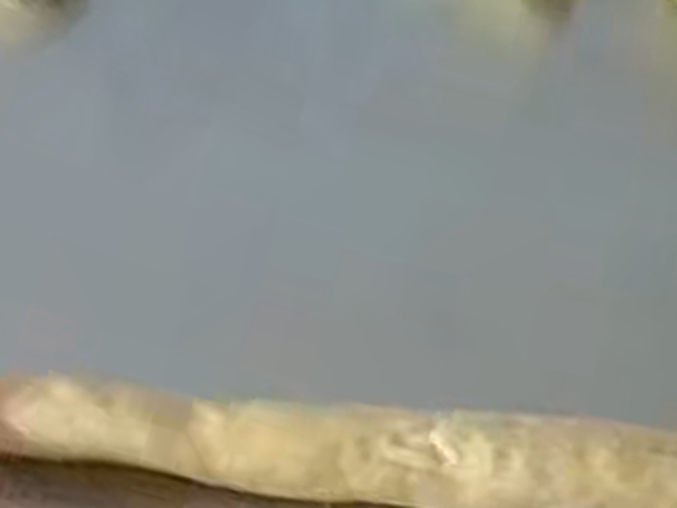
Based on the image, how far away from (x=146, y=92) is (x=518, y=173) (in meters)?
0.200

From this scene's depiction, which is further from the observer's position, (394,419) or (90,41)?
(90,41)

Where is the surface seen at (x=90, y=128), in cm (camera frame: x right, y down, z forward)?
(-11.5, -5.8, 64.4)

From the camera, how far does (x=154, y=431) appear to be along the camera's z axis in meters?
0.440

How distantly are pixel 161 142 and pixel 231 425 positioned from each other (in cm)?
23.3

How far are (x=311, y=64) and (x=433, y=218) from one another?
0.104 meters

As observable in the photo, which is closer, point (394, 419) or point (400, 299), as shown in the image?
point (394, 419)

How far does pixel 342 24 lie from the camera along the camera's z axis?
668mm

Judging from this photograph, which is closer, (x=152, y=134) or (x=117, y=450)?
(x=117, y=450)

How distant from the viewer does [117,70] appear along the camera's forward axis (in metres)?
0.657

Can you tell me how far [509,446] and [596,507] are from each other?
0.034 metres

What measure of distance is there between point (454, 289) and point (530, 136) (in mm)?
90

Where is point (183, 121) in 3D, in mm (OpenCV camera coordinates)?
(-72, -62, 648)

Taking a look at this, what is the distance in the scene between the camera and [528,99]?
69.6 cm

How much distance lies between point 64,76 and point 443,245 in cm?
20.5

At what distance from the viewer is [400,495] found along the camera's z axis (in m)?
0.433

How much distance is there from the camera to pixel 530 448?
0.438 metres

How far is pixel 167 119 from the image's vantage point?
64.8cm

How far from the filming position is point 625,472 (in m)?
0.434

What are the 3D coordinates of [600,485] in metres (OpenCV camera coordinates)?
(0.084, 0.074, 0.434)

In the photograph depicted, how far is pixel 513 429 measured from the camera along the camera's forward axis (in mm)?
444
